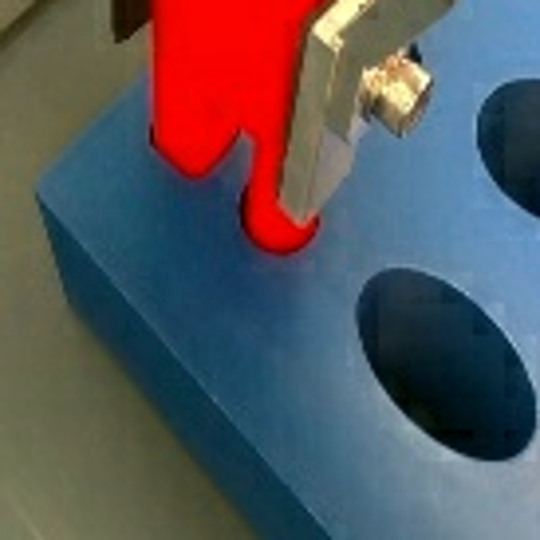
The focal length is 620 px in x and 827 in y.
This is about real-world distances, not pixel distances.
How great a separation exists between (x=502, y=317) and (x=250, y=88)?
0.276 ft

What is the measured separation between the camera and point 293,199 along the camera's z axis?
0.141m

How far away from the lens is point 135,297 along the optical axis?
16.0cm

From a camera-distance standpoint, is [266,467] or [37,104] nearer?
[266,467]

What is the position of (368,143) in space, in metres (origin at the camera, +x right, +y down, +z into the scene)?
(0.031, -0.031, 0.206)

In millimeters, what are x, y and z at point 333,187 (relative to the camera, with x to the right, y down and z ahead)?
(14, -14, 140)

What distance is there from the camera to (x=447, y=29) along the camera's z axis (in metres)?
0.226

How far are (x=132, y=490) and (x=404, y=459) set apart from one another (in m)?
0.085

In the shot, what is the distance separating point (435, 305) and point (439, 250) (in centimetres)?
1.2

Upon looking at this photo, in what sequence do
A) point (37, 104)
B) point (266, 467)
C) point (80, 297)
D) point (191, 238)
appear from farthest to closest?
point (37, 104) → point (80, 297) → point (191, 238) → point (266, 467)

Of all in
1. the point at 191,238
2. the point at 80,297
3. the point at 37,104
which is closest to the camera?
the point at 191,238

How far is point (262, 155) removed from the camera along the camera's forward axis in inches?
6.13

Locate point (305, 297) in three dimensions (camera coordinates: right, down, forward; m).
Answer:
(0.009, 0.005, 0.165)

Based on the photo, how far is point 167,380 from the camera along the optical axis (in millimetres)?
172

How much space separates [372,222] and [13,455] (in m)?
0.124

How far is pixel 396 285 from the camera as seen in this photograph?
0.189 metres

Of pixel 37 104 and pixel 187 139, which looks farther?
pixel 37 104

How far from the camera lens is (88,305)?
0.194 metres

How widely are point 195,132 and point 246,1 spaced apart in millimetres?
42

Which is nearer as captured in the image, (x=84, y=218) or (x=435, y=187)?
(x=84, y=218)

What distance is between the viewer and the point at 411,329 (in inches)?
7.54

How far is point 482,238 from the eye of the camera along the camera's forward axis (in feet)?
0.625
